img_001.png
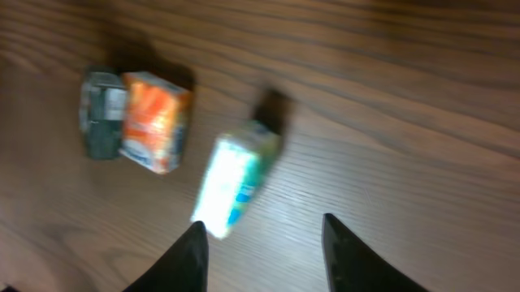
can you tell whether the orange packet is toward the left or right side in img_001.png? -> left
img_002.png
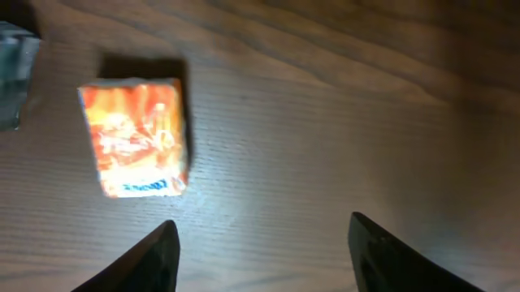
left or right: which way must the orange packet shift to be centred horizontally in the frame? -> right
